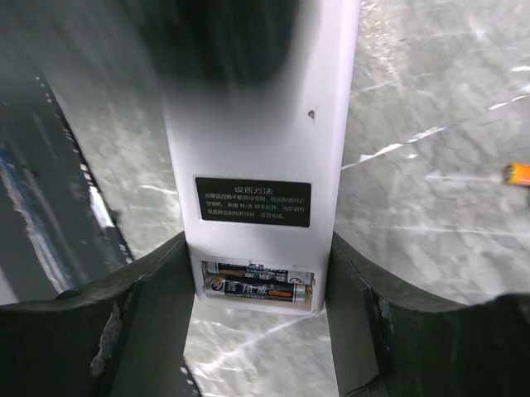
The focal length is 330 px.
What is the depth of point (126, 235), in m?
0.229
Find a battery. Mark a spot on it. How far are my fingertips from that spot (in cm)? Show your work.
Where the fingertips would meet: pixel (259, 237), depth ≈ 14.9 cm
Battery: pixel (219, 284), depth ≈ 13.1 cm
Forward = object depth - fingertip depth = 13.1 - 14.9 = -1.8 cm
Right of the fingertips ≈ -1.5 cm
Down from the fingertips ≈ 1.7 cm
Distance = sqrt(forward^2 + right^2 + down^2) = sqrt((-1.8)^2 + (-1.5)^2 + 1.7^2) = 2.9 cm
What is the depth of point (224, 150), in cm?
9.8
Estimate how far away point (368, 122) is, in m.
0.175
